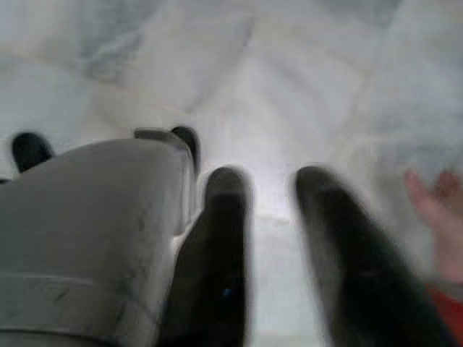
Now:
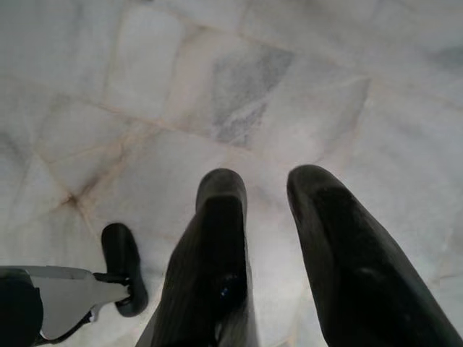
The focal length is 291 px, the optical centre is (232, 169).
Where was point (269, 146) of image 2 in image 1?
[144, 84]
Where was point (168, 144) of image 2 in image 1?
[26, 77]
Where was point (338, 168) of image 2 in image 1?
[218, 111]
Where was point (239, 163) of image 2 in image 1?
[110, 102]
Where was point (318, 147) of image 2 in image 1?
[197, 88]
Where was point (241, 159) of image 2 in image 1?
[113, 97]
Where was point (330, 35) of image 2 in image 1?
out of view
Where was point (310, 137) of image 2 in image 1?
[189, 77]
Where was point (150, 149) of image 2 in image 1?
[2, 80]
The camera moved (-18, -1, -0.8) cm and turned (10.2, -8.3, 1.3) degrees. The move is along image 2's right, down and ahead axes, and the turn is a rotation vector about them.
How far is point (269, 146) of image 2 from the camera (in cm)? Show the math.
In image 1: (144, 84)
Lens distortion: small
Without the rotation = (144, 84) rotated by (-10.2, 8.3, -1.3) degrees = (189, 141)
Shift in x = 189 - 269 = -80 px
Pixels from centre = 189 - 232 = -43 px
Depth = (focal length * move right - pixels from centre * move ahead) / shift = (291 * (-18) - (-43) * (-0.8)) / (-80) = (-5238 - 34.4) / (-80) = -5272.4 / (-80) = 65.9 cm
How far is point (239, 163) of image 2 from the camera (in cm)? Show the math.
In image 1: (110, 102)
Lens distortion: small
Without the rotation = (110, 102) rotated by (-10.2, 8.3, -1.3) degrees = (158, 159)
Shift in x = 158 - 239 = -81 px
Pixels from centre = 158 - 232 = -74 px
Depth = (focal length * move right - pixels from centre * move ahead) / shift = (291 * (-18) - (-74) * (-0.8)) / (-81) = (-5238 - 59.2) / (-81) = -5297.2 / (-81) = 65.4 cm
